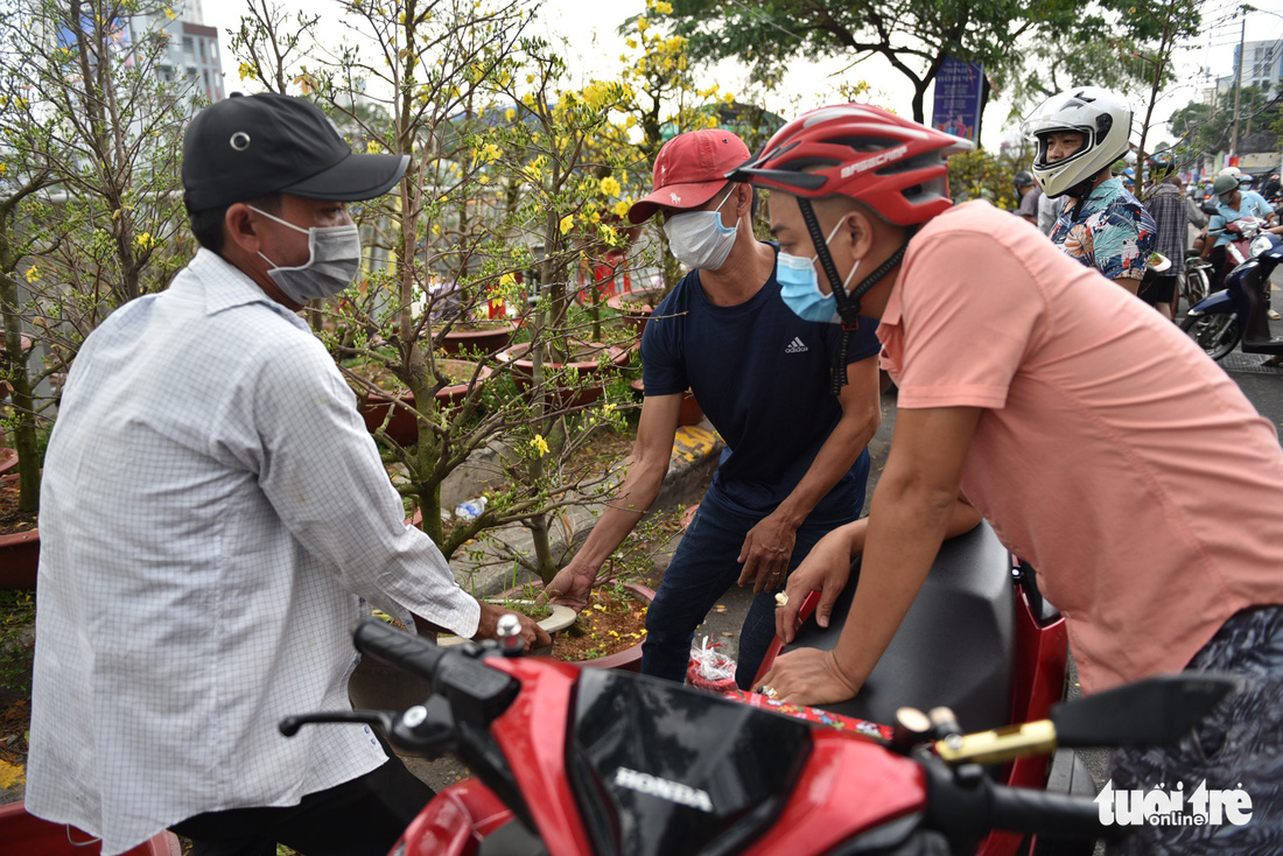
[request] the white full-face helmet near <1093, 128>, width
Reply in plain English.
[reply] 0.22 meters
[request] the gray face mask near <320, 262>, width
Reply in plain English.
[reply] 0.15 meters
[request] How big is the red bicycle helmet near <860, 161> along its longest side? Reply in plain English.
[reply] Estimated 0.25 meters.
[request] Need the farther of the red bicycle helmet near <860, 161> and the red baseball cap near <691, 170> from the camera. Reply in plain English.
[reply] That would be the red baseball cap.
